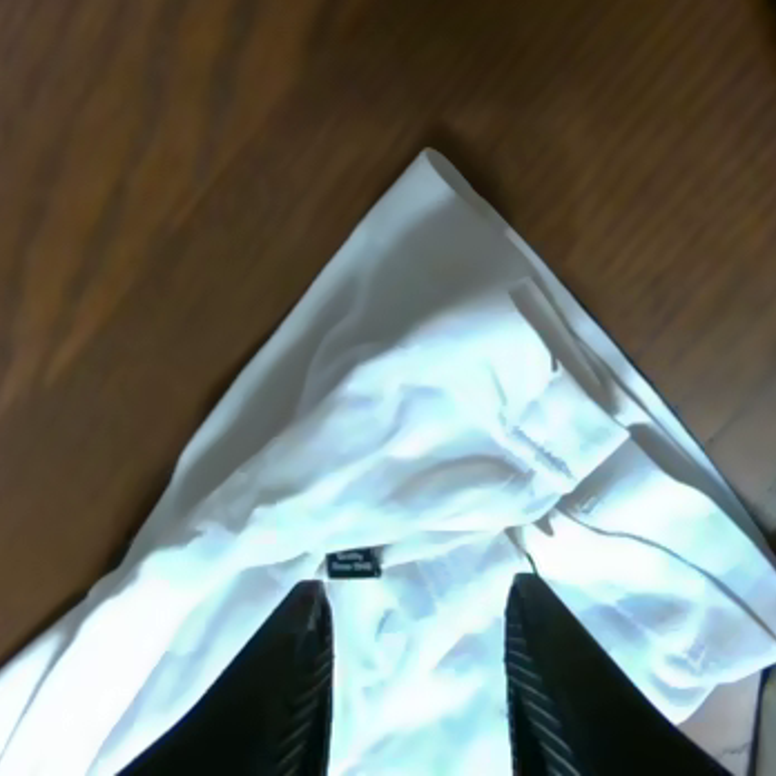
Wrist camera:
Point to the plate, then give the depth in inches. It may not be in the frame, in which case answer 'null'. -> null
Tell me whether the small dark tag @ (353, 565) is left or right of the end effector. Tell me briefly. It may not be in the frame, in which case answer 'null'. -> That's left.
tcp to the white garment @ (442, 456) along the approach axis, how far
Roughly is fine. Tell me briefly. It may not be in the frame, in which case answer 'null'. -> 4 in or so.
